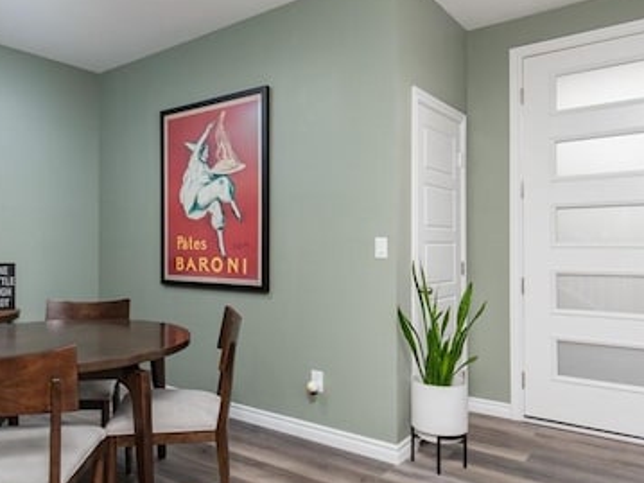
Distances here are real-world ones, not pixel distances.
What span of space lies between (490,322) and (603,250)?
32.1 inches

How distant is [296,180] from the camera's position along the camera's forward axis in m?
3.22

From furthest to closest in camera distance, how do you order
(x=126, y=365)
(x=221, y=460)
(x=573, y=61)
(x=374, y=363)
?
(x=573, y=61), (x=374, y=363), (x=221, y=460), (x=126, y=365)

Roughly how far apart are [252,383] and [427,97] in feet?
6.82

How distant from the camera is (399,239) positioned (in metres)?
2.90

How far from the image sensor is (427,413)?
2849mm

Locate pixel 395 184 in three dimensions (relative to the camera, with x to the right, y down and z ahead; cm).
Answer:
(37, -31, 289)

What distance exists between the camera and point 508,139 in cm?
372

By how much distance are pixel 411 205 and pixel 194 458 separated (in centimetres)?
181

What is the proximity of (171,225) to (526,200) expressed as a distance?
2.46 metres

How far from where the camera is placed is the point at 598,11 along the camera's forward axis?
343 centimetres

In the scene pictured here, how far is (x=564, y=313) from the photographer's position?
3.56m

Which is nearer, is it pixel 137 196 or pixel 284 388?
pixel 284 388

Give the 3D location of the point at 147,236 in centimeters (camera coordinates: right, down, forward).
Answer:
(-139, -4, 399)

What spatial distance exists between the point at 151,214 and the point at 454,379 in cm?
245

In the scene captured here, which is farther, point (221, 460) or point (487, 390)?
point (487, 390)

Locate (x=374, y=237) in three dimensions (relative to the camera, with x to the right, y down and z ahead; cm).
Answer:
(27, -2, 295)

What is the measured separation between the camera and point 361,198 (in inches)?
118

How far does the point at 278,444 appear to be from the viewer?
3050mm

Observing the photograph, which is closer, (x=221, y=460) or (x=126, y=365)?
(x=126, y=365)

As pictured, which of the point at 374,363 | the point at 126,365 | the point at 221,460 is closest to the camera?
the point at 126,365

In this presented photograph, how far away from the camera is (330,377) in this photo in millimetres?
3090

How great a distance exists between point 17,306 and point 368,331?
2.66 meters
